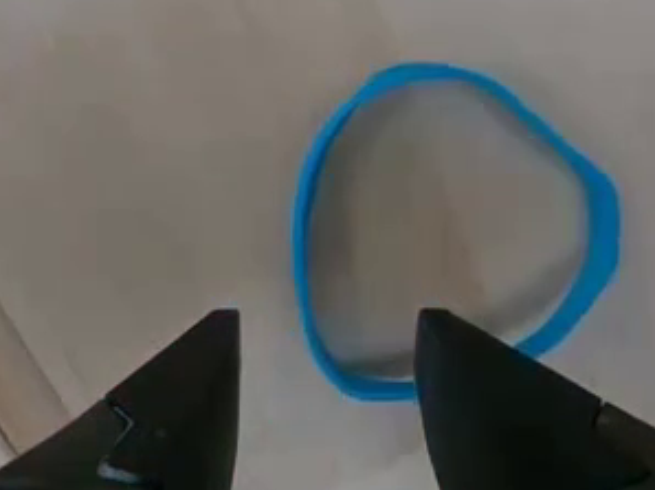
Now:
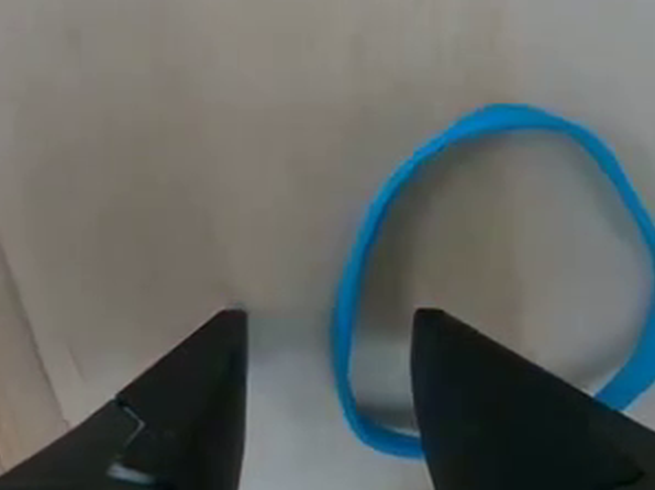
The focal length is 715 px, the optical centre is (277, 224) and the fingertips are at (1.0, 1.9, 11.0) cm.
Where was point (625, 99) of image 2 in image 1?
[511, 41]
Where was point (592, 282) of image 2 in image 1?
[528, 215]
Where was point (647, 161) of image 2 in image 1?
[548, 94]
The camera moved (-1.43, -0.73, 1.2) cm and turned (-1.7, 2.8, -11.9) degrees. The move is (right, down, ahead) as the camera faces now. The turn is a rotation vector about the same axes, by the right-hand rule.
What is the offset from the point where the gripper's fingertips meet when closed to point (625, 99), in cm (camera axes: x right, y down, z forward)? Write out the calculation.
Match in image 1: (511, 41)
Lens distortion: small
Without the rotation = (511, 41) rotated by (1.7, -2.8, 11.9) degrees = (509, 70)
Parallax in x = 509 - 625 = -116 px
Pixels from centre = 509 - 277 = 232 px
Depth = (focal length * move right - pixels from centre * move ahead) / parallax = (715 * (-1.43) - 232 * 1.2) / (-116) = (-1022.45 - 278.4) / (-116) = -1300.85 / (-116) = 11.2 cm
Right of the camera = (x - centre x) * depth / focal length = (625 - 277) * 11.2 / 715 = 5.5 cm
Down from the camera = (y - centre y) * depth / focal length = (99 - 224) * 11.2 / 715 = -2.0 cm
From the fingertips = (right, down, depth) - fingertips = (5.5, -2.0, 11.2) - (1.0, 1.9, 11.0) = (4.5, -3.9, 0.2) cm
Between the fingers? no
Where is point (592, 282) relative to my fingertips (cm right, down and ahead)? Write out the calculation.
Match in image 1: (528, 215)
Lens distortion: small
Without the rotation = (528, 215) rotated by (1.7, -2.8, 11.9) degrees = (488, 242)
Parallax in x = 488 - 592 = -104 px
Pixels from centre = 488 - 277 = 211 px
Depth = (focal length * move right - pixels from centre * move ahead) / parallax = (715 * (-1.43) - 211 * 1.2) / (-104) = (-1022.45 - 253.2) / (-104) = -1275.65 / (-104) = 12.3 cm
Right of the camera = (x - centre x) * depth / focal length = (592 - 277) * 12.3 / 715 = 5.4 cm
Down from the camera = (y - centre y) * depth / focal length = (282 - 224) * 12.3 / 715 = 1.0 cm
From the fingertips = (right, down, depth) - fingertips = (5.4, 1.0, 12.3) - (1.0, 1.9, 11.0) = (4.4, -0.9, 1.3) cm
Between the fingers? maybe
